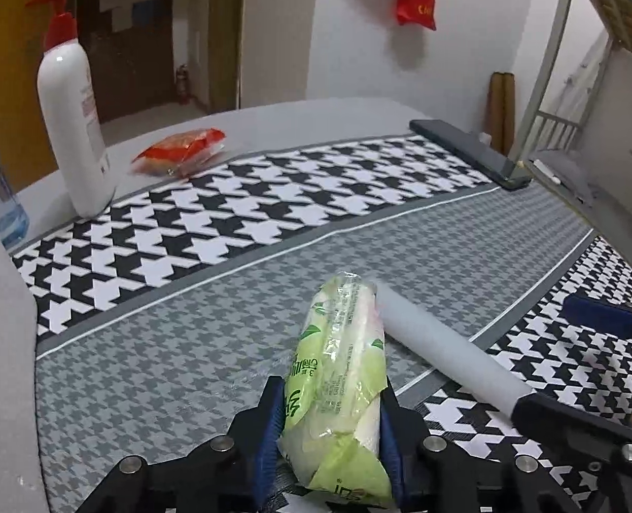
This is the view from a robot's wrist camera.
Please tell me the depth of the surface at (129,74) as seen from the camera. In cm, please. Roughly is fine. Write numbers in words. two hundred fifty-four centimetres
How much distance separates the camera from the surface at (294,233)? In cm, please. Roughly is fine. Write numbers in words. twenty centimetres
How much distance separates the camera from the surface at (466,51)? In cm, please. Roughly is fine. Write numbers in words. one hundred thirty-eight centimetres
